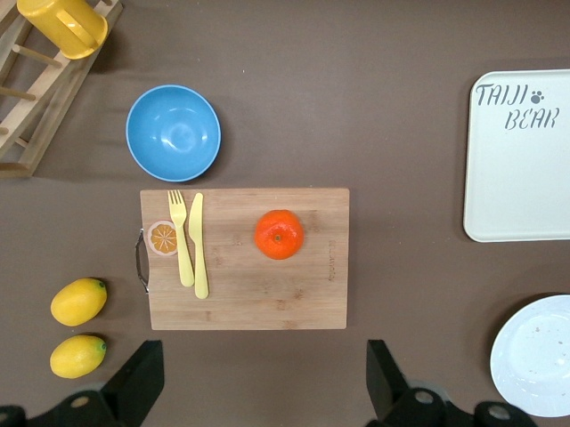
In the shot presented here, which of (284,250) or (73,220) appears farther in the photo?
(73,220)

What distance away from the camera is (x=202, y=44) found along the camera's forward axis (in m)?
0.517

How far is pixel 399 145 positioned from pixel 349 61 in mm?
149

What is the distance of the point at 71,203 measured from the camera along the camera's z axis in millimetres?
556

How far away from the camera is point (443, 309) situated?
58.4 cm

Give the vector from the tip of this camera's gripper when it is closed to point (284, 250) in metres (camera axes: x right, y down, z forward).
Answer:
(0.006, -0.015, 0.333)

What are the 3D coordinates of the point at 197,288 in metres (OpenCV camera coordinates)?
(-0.147, 0.116, 0.561)

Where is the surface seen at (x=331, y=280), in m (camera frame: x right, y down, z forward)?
(0.072, 0.104, 0.565)

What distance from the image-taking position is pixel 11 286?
0.579 m

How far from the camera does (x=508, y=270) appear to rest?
574mm

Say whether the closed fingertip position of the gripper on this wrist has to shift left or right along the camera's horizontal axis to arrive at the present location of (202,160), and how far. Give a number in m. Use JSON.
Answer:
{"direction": "left", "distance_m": 0.119}

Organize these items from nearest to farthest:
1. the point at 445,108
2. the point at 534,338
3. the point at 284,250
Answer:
the point at 284,250
the point at 445,108
the point at 534,338

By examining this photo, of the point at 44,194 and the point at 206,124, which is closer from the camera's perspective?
the point at 206,124

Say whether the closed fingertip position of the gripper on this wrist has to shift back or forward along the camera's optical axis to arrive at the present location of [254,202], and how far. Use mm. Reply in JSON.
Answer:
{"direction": "forward", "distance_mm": 379}

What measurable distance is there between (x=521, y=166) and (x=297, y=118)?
0.364 metres

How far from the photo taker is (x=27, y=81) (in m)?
0.526

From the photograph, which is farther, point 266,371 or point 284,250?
point 266,371

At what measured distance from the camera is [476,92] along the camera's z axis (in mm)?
523

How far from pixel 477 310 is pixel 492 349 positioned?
0.066 metres

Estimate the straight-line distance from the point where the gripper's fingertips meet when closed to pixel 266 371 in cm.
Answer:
48.5

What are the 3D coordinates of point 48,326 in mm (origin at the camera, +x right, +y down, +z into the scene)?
(-413, 189, 590)

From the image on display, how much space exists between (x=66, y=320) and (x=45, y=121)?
12.15 inches

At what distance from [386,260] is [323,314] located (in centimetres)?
13.8

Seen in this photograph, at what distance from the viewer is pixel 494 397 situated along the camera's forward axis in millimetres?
612

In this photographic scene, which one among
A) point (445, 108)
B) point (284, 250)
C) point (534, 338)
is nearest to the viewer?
point (284, 250)

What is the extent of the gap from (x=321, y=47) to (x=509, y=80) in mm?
291

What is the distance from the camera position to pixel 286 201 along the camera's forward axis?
1.782 feet
